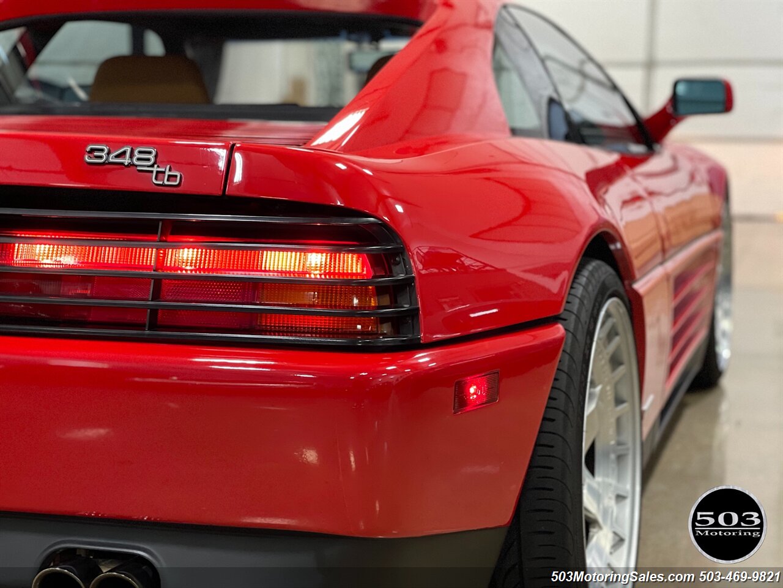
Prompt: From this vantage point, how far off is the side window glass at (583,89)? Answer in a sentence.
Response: The distance between the camera and the side window glass at (583,89) comes out to 3.6 metres.

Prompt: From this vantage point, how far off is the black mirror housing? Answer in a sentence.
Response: The distance between the camera and the black mirror housing comes out to 3.8 metres.

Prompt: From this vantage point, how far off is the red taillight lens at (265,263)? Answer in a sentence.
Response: The distance between the camera and the red taillight lens at (265,263) comes out to 2.3 metres.

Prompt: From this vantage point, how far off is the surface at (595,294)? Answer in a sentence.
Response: The distance between the camera and the surface at (595,294) comes out to 2.7 metres.

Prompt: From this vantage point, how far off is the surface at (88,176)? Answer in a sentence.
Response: The distance between the camera and the surface at (88,176) comes out to 2.3 metres.

